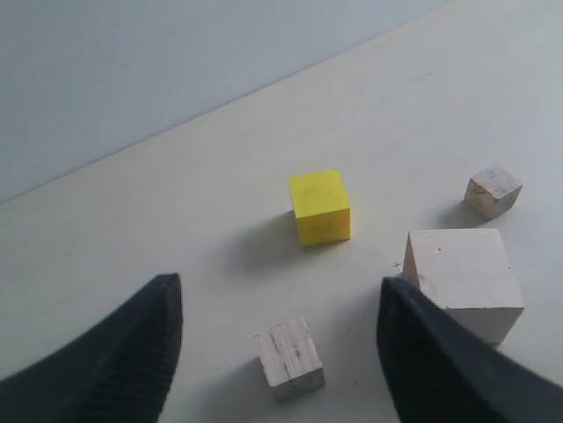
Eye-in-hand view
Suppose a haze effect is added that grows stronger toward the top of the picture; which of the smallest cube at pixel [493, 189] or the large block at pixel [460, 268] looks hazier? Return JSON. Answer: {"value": "the smallest cube"}
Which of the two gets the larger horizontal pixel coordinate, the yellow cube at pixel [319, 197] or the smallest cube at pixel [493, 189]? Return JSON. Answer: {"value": "the smallest cube"}
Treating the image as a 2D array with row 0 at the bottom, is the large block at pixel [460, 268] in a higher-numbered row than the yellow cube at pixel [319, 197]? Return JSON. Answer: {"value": "no"}
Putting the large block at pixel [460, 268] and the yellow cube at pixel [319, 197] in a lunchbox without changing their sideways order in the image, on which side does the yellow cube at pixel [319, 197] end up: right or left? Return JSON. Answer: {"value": "left"}
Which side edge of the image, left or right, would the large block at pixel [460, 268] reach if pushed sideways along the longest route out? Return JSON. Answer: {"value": "left"}
